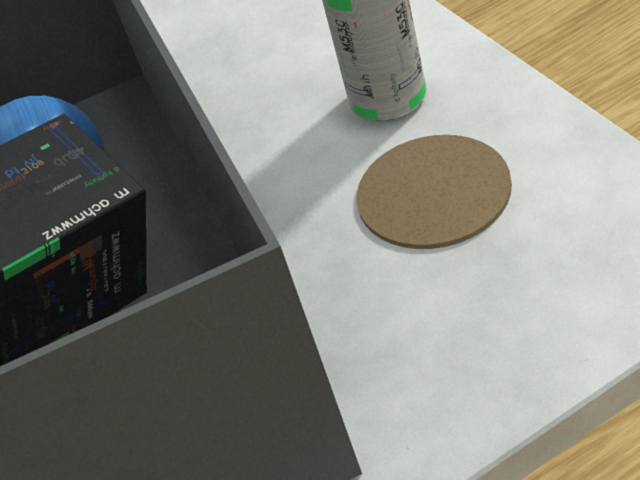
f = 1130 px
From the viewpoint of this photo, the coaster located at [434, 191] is 68.9 cm away.
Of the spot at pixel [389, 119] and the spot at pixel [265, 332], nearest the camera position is the spot at pixel [265, 332].
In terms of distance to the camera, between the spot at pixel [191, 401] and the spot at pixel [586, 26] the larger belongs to the spot at pixel [586, 26].
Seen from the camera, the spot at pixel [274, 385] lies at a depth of 50.0 cm.
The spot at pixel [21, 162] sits 50.1 cm from the camera.
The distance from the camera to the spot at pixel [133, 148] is 78.4 cm.
